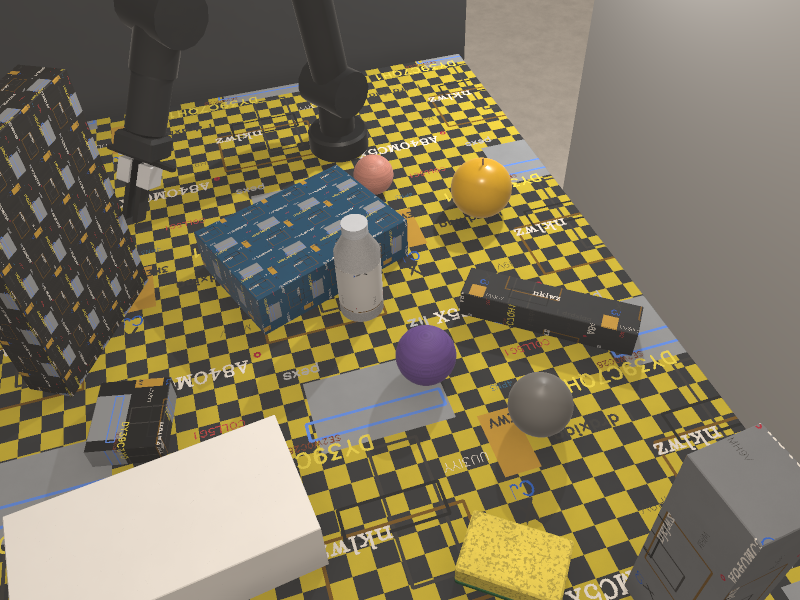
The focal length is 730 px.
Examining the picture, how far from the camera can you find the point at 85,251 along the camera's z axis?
799mm

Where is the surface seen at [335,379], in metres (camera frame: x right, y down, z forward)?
(-0.073, 0.090, 0.821)

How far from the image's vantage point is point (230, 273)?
2.830 feet

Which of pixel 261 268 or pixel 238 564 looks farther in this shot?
pixel 261 268

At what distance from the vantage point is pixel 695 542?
1.699 ft

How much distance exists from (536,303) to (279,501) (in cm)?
37.4

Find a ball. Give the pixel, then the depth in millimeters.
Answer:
[425, 355], 765 millimeters

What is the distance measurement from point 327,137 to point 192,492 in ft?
2.008

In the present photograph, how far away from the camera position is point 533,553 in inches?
25.36

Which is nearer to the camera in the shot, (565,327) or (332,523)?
(332,523)

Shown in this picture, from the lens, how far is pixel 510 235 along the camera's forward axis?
38.61 inches

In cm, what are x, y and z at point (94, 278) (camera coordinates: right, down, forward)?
(-34.5, -2.4, 82.2)

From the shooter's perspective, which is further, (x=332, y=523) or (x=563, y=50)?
(x=563, y=50)

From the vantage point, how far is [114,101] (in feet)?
3.922

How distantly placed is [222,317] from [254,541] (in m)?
0.345

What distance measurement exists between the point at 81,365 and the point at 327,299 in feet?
0.956

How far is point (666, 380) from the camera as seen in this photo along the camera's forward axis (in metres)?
0.807

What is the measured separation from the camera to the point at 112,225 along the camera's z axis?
0.842m
